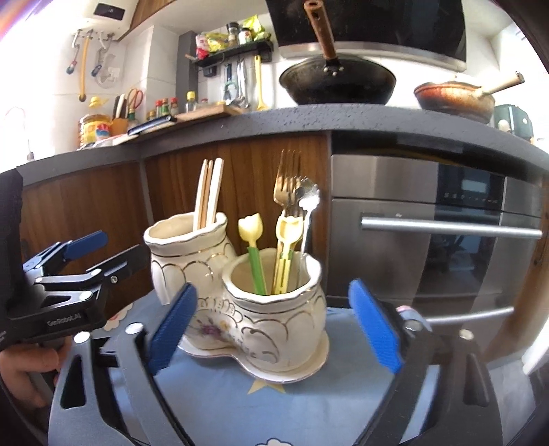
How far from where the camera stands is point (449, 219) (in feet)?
0.982

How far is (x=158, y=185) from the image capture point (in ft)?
1.591

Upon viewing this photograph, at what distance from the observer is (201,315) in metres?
0.166

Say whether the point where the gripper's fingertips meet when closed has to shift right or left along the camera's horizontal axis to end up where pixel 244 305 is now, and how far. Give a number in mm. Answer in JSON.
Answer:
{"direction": "left", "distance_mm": 23}

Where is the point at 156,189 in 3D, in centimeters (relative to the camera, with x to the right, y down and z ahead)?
(-31.4, -9.9, 49.1)

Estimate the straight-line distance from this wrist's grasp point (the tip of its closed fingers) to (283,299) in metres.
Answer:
0.015

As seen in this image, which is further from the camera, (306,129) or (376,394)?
(306,129)

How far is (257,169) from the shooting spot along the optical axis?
1.282ft

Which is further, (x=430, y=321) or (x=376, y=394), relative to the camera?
(x=430, y=321)

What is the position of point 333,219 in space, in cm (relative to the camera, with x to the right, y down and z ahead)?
(10.6, -1.4, 37.6)

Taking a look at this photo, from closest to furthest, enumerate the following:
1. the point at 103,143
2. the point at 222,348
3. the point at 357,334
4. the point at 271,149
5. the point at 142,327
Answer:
the point at 142,327
the point at 222,348
the point at 357,334
the point at 271,149
the point at 103,143

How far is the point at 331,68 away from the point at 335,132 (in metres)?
0.213

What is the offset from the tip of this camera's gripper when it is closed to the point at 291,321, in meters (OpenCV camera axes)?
(0.011, 0.033, 0.013)

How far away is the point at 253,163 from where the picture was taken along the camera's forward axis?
0.389 meters

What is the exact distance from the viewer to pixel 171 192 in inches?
18.74

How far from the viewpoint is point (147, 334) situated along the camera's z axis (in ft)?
0.201

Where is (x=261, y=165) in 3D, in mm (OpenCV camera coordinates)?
(-26, -115, 385)

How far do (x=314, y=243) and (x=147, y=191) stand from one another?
45.7 cm

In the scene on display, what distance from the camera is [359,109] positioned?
10.81 inches

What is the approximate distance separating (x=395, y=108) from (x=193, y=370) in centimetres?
45.0

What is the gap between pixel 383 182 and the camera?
326 mm

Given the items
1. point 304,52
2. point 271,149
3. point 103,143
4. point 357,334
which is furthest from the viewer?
point 304,52

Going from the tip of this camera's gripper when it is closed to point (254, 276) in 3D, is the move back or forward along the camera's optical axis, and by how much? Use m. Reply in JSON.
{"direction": "forward", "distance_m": 0.059}

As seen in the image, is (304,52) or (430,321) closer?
(430,321)

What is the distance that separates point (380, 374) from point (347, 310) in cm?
11.2

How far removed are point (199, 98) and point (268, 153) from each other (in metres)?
0.886

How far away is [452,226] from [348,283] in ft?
0.781
